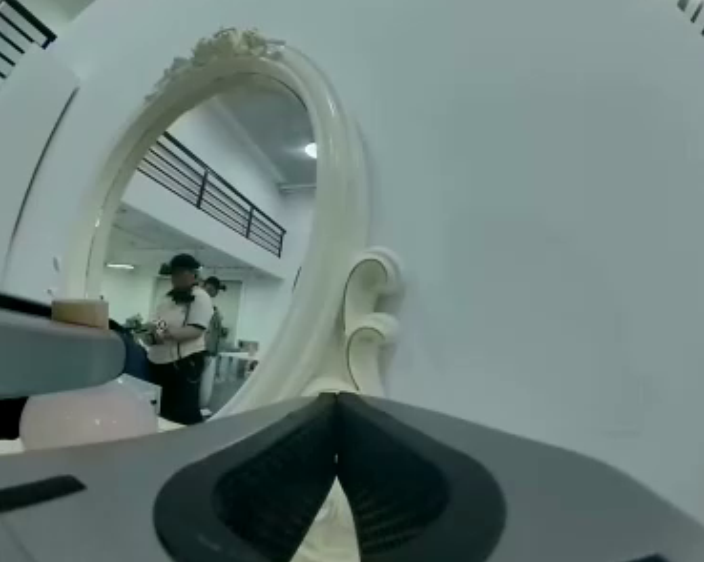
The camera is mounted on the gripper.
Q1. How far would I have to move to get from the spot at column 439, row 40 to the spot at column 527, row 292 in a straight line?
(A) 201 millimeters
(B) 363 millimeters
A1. B

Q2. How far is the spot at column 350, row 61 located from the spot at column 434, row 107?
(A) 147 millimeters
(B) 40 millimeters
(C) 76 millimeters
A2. A

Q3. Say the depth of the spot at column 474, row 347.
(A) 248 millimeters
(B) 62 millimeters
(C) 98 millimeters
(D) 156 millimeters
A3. A

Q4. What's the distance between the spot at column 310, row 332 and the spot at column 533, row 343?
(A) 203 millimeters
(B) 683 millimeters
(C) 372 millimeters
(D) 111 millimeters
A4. A

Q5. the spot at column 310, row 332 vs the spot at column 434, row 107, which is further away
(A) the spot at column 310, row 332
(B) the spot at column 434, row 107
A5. B

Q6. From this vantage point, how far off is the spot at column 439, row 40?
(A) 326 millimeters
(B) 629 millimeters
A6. A

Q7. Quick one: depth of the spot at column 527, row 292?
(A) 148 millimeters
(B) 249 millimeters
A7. B

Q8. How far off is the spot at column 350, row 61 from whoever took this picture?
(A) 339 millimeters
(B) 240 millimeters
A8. A

